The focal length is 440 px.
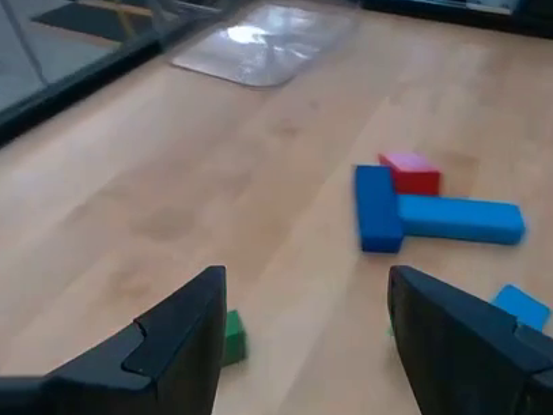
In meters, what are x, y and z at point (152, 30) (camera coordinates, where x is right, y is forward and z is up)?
(-0.140, 0.493, 0.199)

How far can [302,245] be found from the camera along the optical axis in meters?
0.277

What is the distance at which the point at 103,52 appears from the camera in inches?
18.18

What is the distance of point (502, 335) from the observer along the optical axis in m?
0.069

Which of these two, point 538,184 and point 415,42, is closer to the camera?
point 538,184

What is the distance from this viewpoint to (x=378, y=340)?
0.228m

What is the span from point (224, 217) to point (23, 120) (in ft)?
0.702

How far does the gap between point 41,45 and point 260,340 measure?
3157 millimetres

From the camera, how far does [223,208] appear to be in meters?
0.303

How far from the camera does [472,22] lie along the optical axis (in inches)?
21.88

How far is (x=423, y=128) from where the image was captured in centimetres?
38.0

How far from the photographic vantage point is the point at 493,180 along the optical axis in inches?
12.91

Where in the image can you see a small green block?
(231,336)

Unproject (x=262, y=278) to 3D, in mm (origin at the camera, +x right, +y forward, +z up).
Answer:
(-8, 258, -42)

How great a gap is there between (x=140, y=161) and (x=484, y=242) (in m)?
0.254

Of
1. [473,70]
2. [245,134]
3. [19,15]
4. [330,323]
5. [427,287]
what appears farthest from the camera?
[19,15]

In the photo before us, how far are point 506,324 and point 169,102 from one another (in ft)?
1.272

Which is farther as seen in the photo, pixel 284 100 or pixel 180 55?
pixel 180 55
